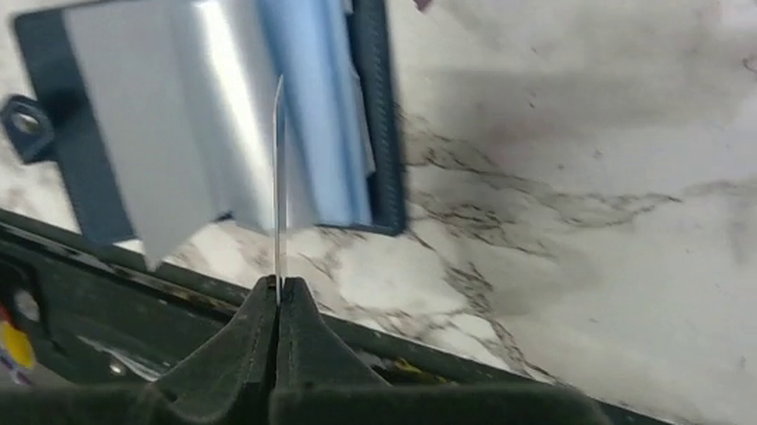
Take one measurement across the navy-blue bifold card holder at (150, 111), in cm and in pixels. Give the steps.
Actual span ≈ 15.3 cm
Edges: (6, 133), (395, 89)
Span in the image = √((395 − 6)² + (133 − 89)²) = 391 px
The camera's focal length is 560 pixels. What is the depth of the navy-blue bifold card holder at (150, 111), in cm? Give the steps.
Depth = focal length × actual span ÷ span in the image = 560 × 15.3 ÷ 391 = 21.9 cm
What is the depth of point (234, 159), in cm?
22.5
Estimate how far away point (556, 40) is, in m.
0.16
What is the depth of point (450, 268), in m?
0.21
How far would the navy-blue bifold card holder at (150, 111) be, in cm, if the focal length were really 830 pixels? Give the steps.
Depth = focal length × actual span ÷ span in the image = 830 × 15.3 ÷ 391 = 32.5 cm
